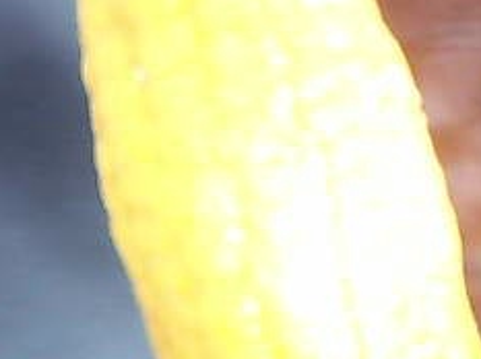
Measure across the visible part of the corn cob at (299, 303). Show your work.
Physical size ≈ 4.4 cm
Edge pixels: (153, 346), (460, 256)
Size in pixels = √((460 − 153)² + (346 − 256)²) = 320 px
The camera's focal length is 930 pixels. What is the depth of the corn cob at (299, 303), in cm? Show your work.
Distance from the camera = focal length × physical size / size in pixels = 930 × 4.4 / 320 = 12.8 cm
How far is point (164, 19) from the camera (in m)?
0.119
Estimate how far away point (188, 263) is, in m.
0.121
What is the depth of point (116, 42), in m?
0.122
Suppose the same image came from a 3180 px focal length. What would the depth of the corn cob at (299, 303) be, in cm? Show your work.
Distance from the camera = focal length × physical size / size in pixels = 3180 × 4.4 / 320 = 43.7 cm
